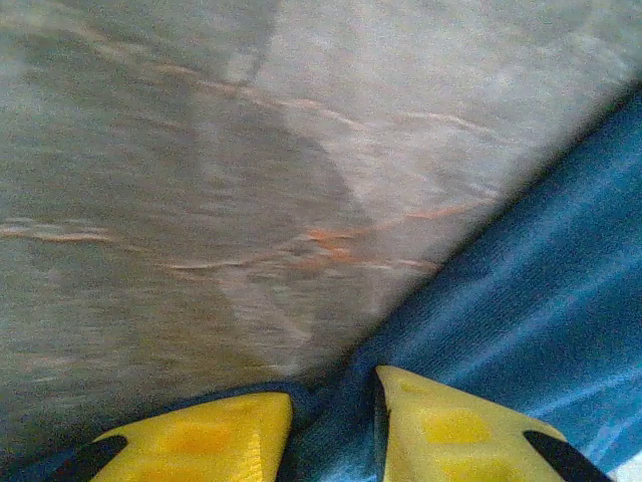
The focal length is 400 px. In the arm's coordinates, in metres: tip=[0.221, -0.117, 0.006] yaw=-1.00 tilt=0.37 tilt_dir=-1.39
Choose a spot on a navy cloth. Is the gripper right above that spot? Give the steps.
Navy cloth: at (527, 323)
Where the gripper would land: (321, 388)
Offset right in the image: about 0.049 m
Offset up in the image: about 0.011 m
Image right, in the arm's axes = (cos(yaw), sin(yaw)) = (cos(-1.00), sin(-1.00)) = (0.540, -0.841)
Image up, in the arm's axes = (-sin(yaw), cos(yaw)) = (0.841, 0.540)
Move = offset right * image right + offset up * image up = 0.049 * (0.540, -0.841) + 0.011 * (0.841, 0.540) = (0.036, -0.035) m
Goal = tip + move = (0.221, -0.117) + (0.036, -0.035) = (0.257, -0.152) m
Length of the move = sqrt(0.036^2 + (-0.035)^2) = 0.050 m
Lined up (within 0.02 m)? 0.050 >= 0.02, so no
